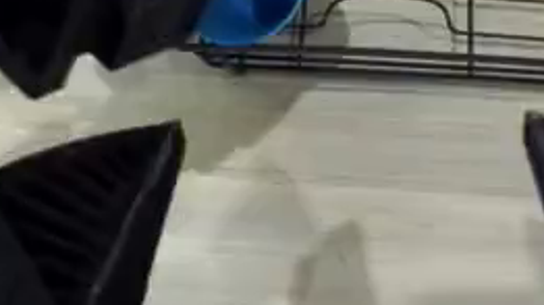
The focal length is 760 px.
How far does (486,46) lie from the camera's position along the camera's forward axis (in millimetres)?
480

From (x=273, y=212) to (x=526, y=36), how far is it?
199 millimetres

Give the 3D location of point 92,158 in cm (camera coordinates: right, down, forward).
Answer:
(-3.8, 0.1, 16.9)

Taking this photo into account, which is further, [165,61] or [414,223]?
[165,61]

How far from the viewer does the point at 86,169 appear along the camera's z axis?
167 mm

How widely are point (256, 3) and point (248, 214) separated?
0.427ft

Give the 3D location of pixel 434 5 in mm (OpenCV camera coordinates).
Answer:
(108, -97, 489)

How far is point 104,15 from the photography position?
28.3 cm

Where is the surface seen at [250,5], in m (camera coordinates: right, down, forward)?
(-0.013, -0.085, 0.435)

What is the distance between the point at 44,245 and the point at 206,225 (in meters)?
0.332

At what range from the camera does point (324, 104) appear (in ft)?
1.587

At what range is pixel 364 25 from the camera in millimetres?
492

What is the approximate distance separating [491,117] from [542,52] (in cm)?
5.6

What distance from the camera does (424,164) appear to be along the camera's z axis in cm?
47.0

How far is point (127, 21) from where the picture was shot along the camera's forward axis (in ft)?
0.936

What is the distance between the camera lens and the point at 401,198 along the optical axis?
467mm

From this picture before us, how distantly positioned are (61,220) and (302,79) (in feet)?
1.141

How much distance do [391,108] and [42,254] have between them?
36.0cm

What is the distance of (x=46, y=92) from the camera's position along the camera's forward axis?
11.62 inches

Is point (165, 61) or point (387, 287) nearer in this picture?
point (387, 287)
